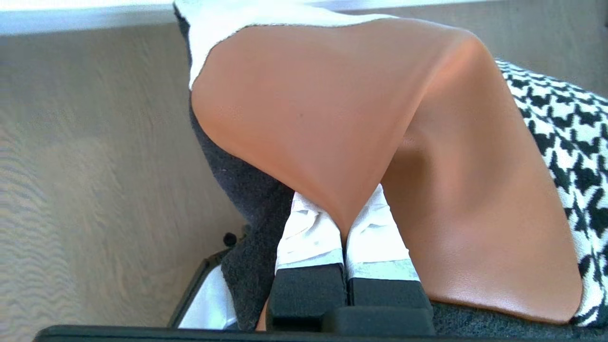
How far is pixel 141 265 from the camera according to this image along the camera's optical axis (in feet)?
1.99

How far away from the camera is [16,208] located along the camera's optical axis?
581mm

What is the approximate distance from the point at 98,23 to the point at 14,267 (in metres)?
0.50

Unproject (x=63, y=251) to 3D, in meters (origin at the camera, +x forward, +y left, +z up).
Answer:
(0.585, 0.465, -0.147)

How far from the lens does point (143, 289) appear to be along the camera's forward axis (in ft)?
1.96

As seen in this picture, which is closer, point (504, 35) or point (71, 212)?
point (71, 212)

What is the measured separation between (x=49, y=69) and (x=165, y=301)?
1.751 feet

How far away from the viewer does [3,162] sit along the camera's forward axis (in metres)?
0.58

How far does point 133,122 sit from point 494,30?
1198mm

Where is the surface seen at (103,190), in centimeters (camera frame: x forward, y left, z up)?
(62.7, 41.4, -3.1)

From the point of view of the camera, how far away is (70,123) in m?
0.62

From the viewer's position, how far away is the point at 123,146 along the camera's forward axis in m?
0.66

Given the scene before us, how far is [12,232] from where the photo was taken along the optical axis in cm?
57.5

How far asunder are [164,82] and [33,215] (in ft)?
1.22

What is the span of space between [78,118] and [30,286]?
334 mm

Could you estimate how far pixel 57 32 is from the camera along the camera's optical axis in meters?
0.62

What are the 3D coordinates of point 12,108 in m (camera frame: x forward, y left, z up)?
(0.595, 0.573, 0.132)

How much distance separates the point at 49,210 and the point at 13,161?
4.43 inches

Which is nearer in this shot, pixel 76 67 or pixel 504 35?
pixel 76 67

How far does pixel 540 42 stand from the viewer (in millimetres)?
1084

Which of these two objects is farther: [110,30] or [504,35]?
[504,35]
